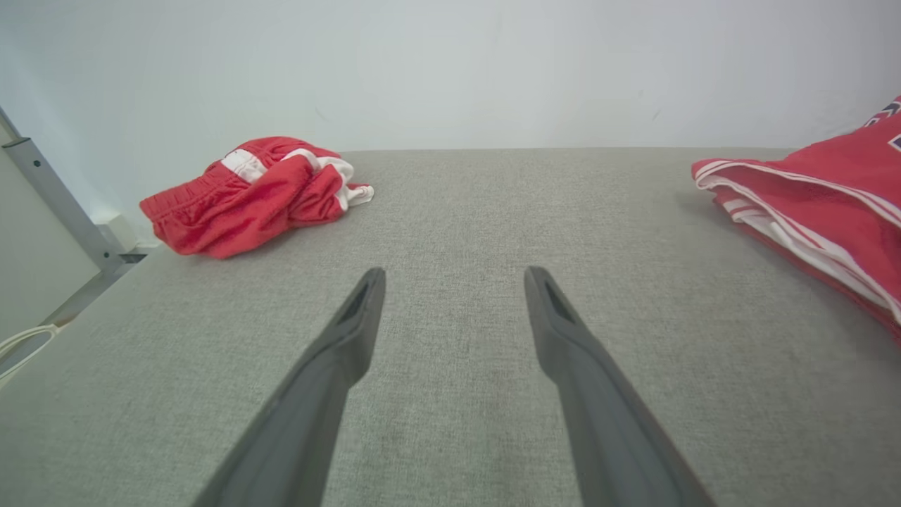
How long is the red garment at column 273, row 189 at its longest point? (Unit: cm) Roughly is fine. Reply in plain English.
The actual length of the red garment at column 273, row 189 is close to 16 centimeters.
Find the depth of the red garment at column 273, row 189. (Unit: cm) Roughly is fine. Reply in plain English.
The red garment at column 273, row 189 sits 26 centimeters from the camera.
